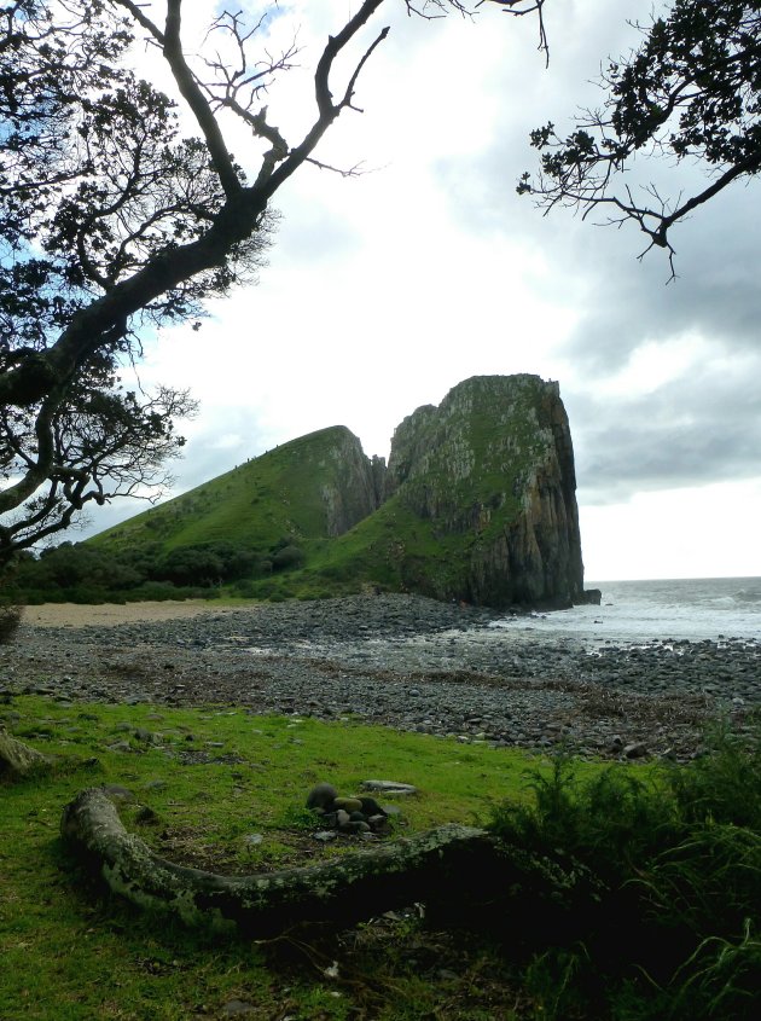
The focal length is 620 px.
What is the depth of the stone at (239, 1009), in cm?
350.7
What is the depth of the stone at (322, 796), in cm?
695.7
